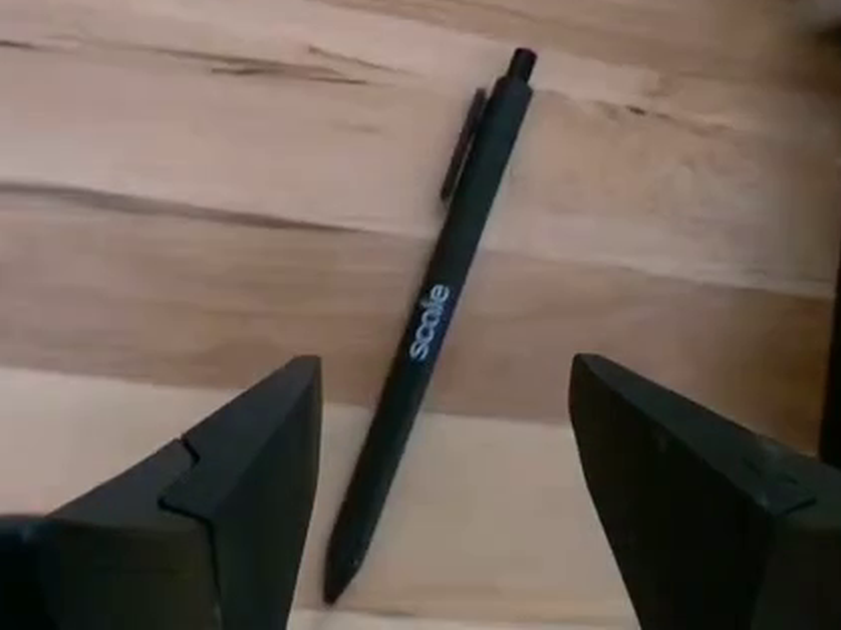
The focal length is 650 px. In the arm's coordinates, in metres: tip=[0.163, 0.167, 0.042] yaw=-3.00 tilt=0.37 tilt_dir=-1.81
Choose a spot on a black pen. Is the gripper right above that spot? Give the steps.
Black pen: at (430, 342)
Where the gripper would land: (405, 338)
Gap right in the picture: about 0.006 m
Gap up in the picture: about -0.001 m
Picture right, in the arm's axes = (cos(yaw), sin(yaw)) = (cos(-3.00), sin(-3.00)) = (-0.990, -0.141)
Picture up, in the arm's axes = (-sin(yaw), cos(yaw)) = (0.141, -0.990)
Move = gap right * picture right + gap up * picture up = 0.006 * (-0.990, -0.141) + (-0.001) * (0.141, -0.990) = (-0.006, 0.000) m
New position = tip + move = (0.163, 0.167) + (-0.006, 0.000) = (0.157, 0.167) m
Distance to move = sqrt((-0.006)^2 + 0.000^2) = 0.006 m
Lined up (within 0.02 m)? 0.006 < 0.02, so yes
